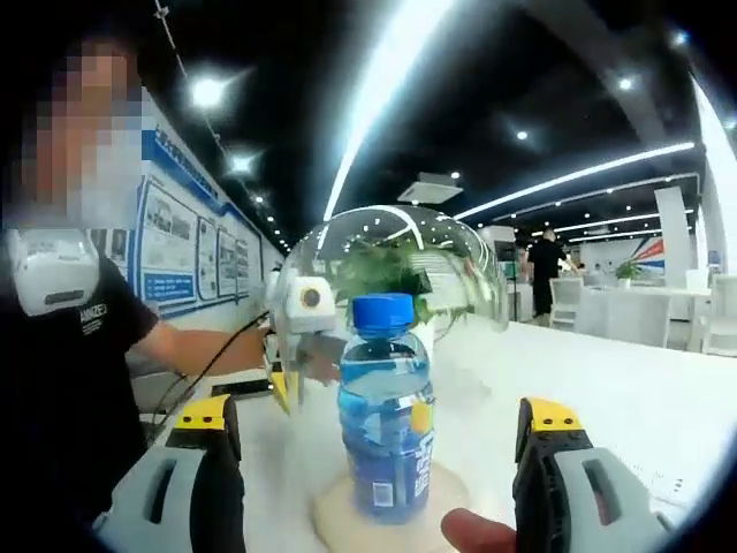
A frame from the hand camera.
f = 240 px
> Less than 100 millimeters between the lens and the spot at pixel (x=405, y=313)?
no
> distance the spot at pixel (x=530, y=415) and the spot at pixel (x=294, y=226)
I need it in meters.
6.348 meters
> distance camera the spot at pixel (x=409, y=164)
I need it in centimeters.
341.2 centimeters
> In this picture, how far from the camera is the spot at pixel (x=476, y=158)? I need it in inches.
119.2 inches
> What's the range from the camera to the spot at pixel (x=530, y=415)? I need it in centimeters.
7.6 centimeters
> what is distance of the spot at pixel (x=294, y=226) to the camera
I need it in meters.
5.830 meters
